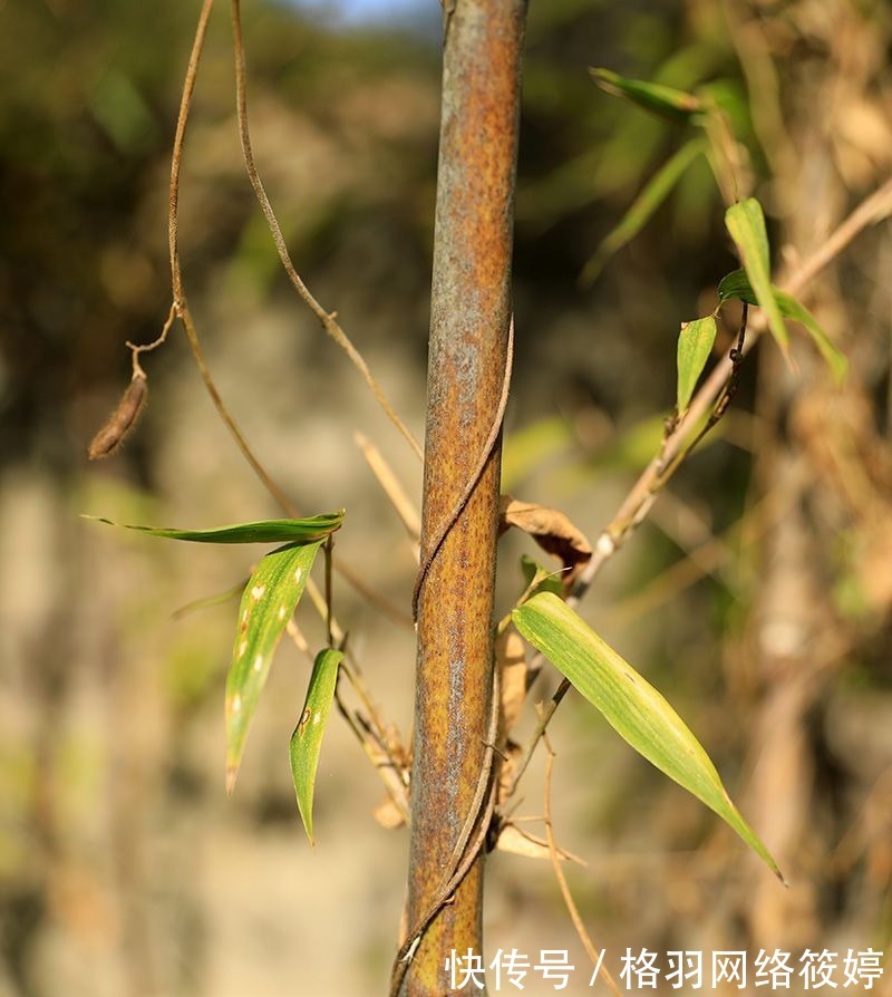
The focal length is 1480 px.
Please identify which of the dried brown leaf at (x=549, y=533) and point (x=508, y=7) is nearest the camera.

Point (x=508, y=7).

In the actual world, the dried seed pod at (x=120, y=419) is how far from the dried brown leaf at (x=549, y=533), in inches?

Around 4.5 inches.

If I drew a straight line from the green bamboo leaf at (x=630, y=706) to point (x=508, y=7), how long would it be, in inches?

Around 6.4 inches.

How far away from the viewer does point (x=453, y=364) sit, in inches?

Around 13.3 inches.

How far into the scene is the green bamboo leaf at (x=630, y=706), counting from the camera, in inches?

Around 13.7 inches.

depth of point (x=676, y=736)
Give it in inches.

Around 13.5 inches.

Give me the range from the camera to point (x=483, y=171). Give it in inches.

Around 13.1 inches.

Let me know the depth of the dried seed pod. Give it in inches.

Around 14.8 inches.

